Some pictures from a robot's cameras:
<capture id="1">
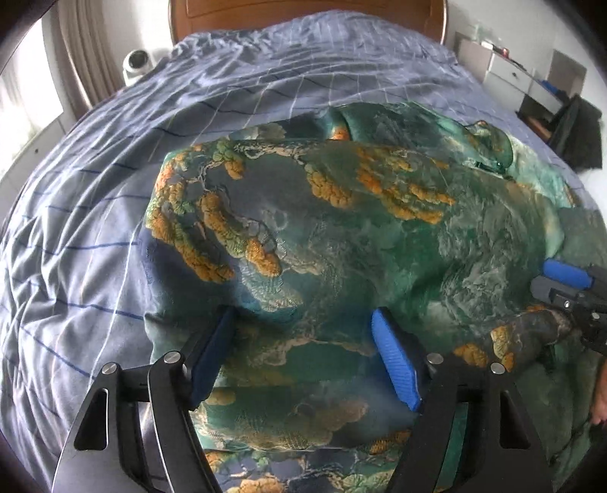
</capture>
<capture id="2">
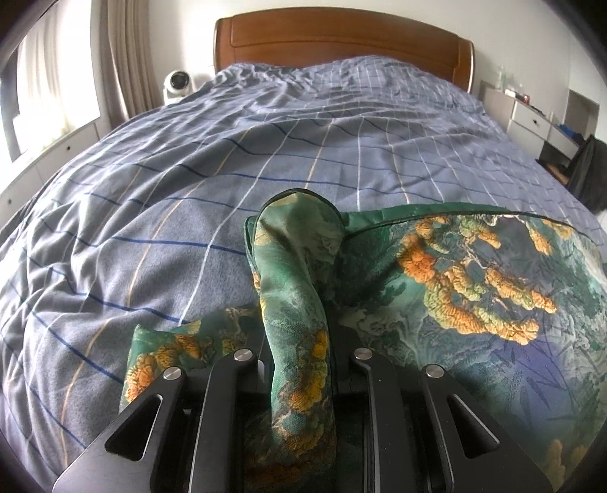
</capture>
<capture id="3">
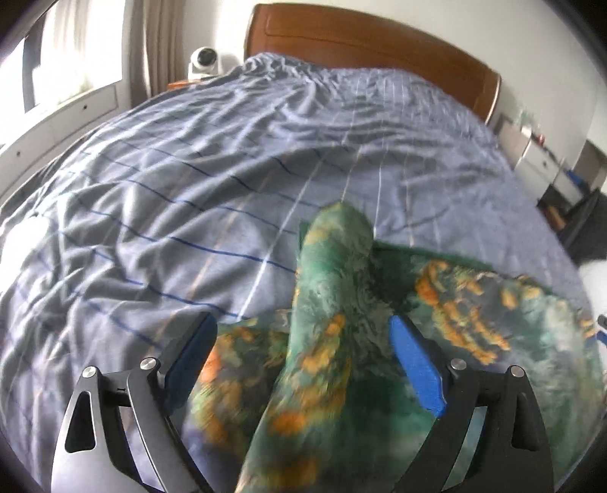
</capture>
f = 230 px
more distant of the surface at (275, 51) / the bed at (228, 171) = surface at (275, 51)
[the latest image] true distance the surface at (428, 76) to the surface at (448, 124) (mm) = 559
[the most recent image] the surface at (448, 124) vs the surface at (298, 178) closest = surface at (298, 178)
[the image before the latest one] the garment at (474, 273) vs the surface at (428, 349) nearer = surface at (428, 349)
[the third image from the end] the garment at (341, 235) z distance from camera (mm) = 107
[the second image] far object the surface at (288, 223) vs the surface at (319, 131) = surface at (319, 131)
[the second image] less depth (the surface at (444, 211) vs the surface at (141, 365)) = surface at (141, 365)
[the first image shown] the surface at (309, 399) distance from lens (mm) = 82
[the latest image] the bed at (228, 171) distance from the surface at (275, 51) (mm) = 1554
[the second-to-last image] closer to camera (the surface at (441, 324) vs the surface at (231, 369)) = surface at (231, 369)
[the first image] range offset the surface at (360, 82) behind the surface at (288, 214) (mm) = 230
